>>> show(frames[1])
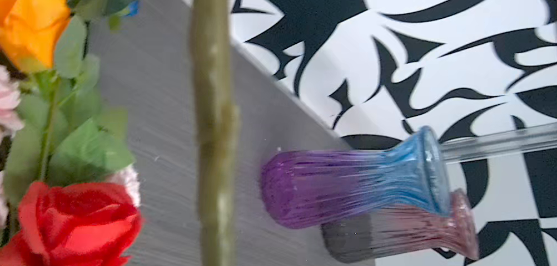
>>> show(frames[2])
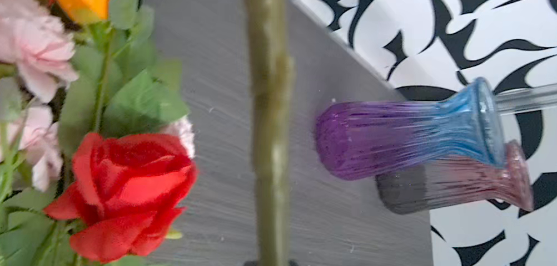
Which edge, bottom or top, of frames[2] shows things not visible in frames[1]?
bottom

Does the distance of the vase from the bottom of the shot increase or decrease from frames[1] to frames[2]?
increase

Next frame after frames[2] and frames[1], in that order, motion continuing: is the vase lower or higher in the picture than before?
lower

